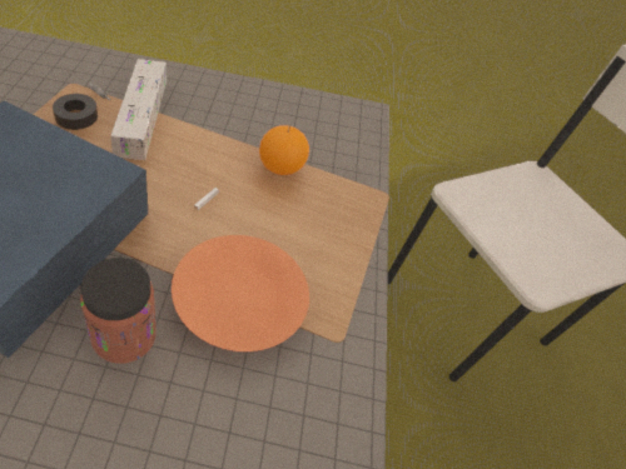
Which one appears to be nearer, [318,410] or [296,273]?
[318,410]

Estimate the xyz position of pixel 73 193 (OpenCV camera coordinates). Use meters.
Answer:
(-0.264, -0.046, 0.516)

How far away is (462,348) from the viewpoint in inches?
68.27

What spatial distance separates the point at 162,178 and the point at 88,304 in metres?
0.285

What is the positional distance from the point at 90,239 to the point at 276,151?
0.274m

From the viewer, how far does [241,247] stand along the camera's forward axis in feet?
1.973

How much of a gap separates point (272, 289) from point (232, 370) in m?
0.110

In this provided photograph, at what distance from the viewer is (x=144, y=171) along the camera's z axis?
56.2 cm

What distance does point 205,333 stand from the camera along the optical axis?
1.690ft

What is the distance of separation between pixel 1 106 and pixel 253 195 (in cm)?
34.3

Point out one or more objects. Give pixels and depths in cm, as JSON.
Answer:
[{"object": "plate", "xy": [241, 293], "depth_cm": 57.2}]

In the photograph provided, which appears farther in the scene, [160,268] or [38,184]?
[160,268]

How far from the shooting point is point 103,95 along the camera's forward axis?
743mm

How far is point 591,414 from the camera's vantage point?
1685mm

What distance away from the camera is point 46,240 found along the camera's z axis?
470 millimetres

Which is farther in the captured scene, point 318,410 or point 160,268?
point 160,268

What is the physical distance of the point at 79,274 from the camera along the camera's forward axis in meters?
0.523

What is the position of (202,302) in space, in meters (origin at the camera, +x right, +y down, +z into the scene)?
(-0.126, 0.077, 0.553)
